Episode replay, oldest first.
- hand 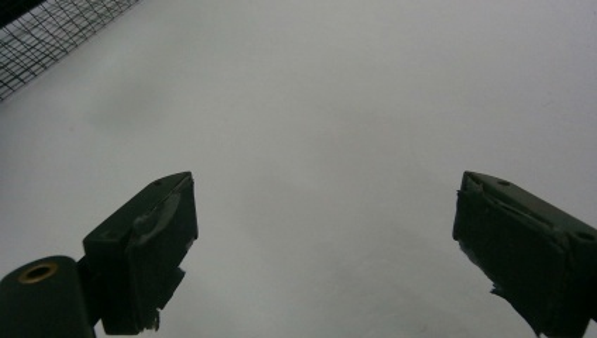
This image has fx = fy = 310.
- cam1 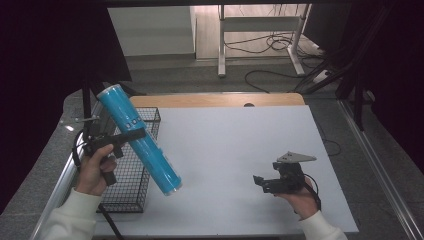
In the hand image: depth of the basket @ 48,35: 32.4 centimetres.
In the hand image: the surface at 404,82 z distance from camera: 22.5 centimetres.
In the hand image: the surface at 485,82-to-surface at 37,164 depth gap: 3.5 centimetres.
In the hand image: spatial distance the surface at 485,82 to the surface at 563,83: 4.7 centimetres.
